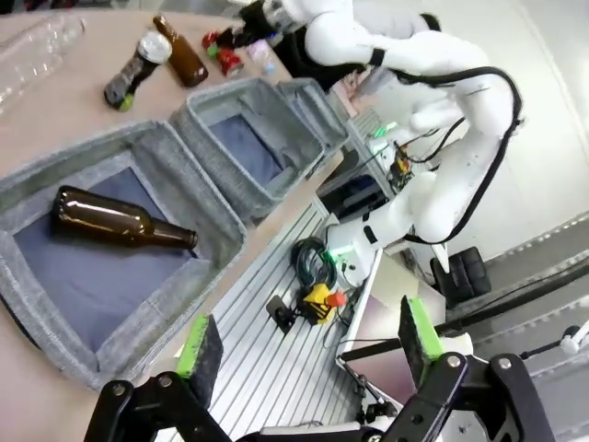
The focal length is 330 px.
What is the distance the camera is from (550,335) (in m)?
2.132

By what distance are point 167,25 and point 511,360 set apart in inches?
29.87

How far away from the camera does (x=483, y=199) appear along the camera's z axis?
3.161 meters

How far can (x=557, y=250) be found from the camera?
2736mm

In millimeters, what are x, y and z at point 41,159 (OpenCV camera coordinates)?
(-250, -64, 255)

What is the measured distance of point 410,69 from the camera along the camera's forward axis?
591 millimetres

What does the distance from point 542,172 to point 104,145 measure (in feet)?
11.999

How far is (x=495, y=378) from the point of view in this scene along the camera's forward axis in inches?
3.23

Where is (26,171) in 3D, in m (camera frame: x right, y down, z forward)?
(-0.258, -0.051, 0.241)

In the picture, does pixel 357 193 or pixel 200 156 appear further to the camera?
pixel 357 193

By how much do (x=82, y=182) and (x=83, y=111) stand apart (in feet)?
0.405

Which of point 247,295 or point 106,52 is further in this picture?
point 247,295

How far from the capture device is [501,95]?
0.552 metres

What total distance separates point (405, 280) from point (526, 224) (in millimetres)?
2824

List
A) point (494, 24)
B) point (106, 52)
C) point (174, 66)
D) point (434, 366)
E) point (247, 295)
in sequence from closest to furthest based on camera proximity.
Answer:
point (434, 366) < point (106, 52) < point (174, 66) < point (247, 295) < point (494, 24)

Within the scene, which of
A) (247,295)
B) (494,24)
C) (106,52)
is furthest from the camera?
(494,24)

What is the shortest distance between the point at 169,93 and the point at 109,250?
0.343 m

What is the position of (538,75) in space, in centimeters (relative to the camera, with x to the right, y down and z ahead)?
(227.5, -141.7, 232.3)

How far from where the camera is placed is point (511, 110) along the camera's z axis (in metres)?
0.561

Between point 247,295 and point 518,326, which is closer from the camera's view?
point 247,295

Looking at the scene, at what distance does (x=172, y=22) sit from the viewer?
65.8cm

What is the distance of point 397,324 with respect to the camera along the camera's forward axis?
1.010 meters

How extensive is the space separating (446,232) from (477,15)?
2.835m
